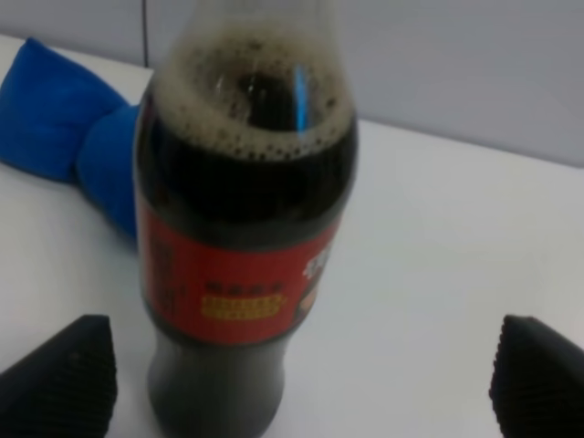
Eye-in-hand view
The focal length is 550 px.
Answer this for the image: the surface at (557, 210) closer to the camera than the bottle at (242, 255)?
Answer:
No.
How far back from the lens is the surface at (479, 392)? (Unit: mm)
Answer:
303 mm.
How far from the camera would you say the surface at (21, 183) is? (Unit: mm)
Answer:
369 mm.
